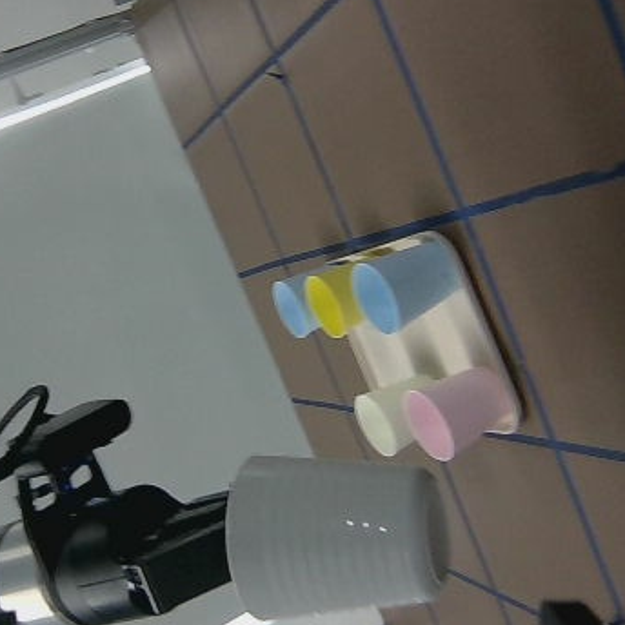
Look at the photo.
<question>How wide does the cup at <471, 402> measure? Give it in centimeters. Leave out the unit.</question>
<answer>6.8</answer>
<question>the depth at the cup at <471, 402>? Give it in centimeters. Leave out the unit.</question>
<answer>81.5</answer>
